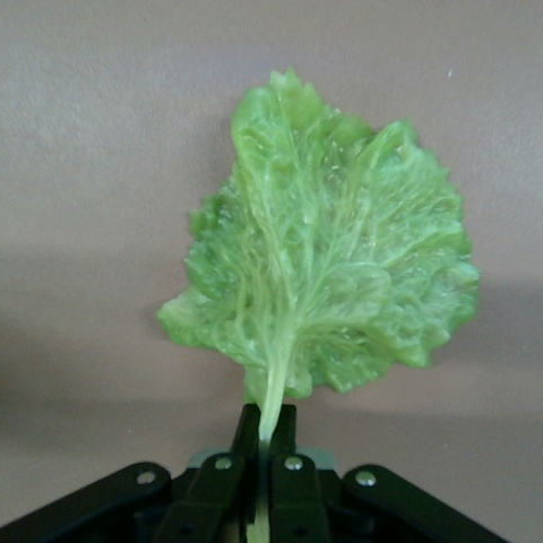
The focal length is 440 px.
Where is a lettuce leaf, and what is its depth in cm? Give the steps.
Location: (332, 272)
Opposite edges: (205, 347), (425, 149)
Size in the image = √((425 − 205)² + (347 − 149)²) = 296 px
Physical size ≈ 10.2 cm
Distance = focal length × physical size / size in the image = 440 × 10.2 / 296 = 15.2 cm
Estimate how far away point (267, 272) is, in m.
0.143
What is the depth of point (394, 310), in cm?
14.5
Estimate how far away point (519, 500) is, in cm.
18.3
